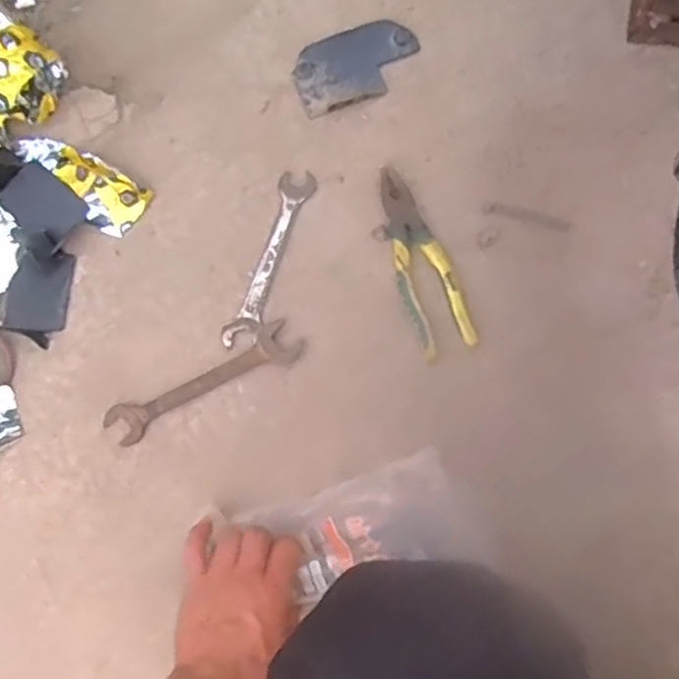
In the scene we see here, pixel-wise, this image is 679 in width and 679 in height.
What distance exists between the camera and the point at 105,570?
25.43 inches

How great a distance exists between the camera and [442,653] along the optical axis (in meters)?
0.38

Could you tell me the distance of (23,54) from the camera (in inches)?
25.35

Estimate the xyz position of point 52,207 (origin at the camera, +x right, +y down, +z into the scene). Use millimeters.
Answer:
(-290, -134, 700)

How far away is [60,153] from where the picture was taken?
2.329 feet

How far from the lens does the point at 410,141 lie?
0.71m

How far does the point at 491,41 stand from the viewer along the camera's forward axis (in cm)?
74.0

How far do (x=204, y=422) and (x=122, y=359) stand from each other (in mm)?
104

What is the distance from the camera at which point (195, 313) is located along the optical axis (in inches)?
27.09

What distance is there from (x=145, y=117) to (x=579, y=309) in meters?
0.49

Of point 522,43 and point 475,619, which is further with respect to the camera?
point 522,43

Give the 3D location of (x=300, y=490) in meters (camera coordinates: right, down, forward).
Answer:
(-0.038, 0.147, 0.671)

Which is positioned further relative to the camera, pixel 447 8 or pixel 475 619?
pixel 447 8

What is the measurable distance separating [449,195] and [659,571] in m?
0.41

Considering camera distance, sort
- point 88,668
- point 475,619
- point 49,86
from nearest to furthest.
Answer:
1. point 475,619
2. point 88,668
3. point 49,86

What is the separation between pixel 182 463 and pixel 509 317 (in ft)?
1.15

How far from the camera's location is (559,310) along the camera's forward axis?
0.69 meters

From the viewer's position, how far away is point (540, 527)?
65.0 centimetres

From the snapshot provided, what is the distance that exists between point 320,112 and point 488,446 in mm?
384

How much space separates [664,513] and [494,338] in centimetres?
22.5

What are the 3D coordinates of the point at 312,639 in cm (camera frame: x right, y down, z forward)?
(-1.4, 15.2, 35.2)

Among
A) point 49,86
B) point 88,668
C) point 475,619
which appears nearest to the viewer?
point 475,619
